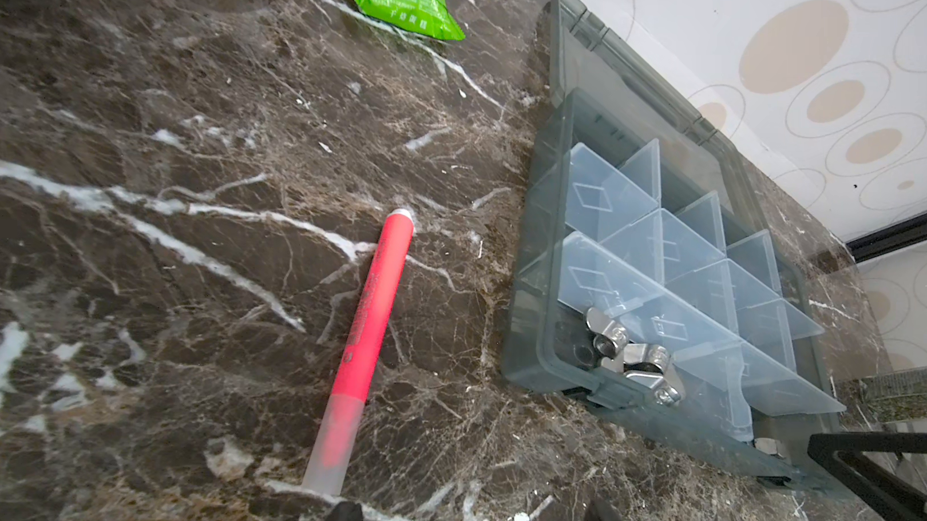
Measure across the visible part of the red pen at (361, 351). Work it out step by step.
Real span ≈ 13.1 cm
Endpoints: (319, 492), (405, 209)
Apparent span = √((405 - 319)² + (492 - 209)²) = 296 px
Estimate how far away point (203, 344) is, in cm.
15.6
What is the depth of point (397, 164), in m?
0.234
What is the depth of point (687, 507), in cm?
26.6
